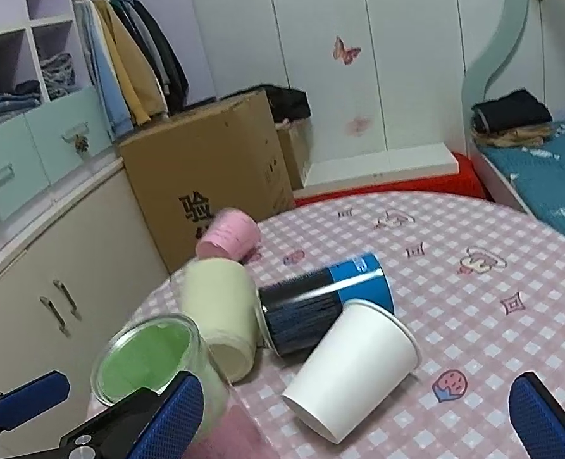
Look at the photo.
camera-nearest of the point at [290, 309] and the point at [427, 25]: the point at [290, 309]
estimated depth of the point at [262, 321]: 30.7 cm
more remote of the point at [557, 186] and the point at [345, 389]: the point at [557, 186]
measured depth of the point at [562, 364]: 22.8 cm
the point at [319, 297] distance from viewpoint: 30.6 cm
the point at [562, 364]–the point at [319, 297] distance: 20.2 cm
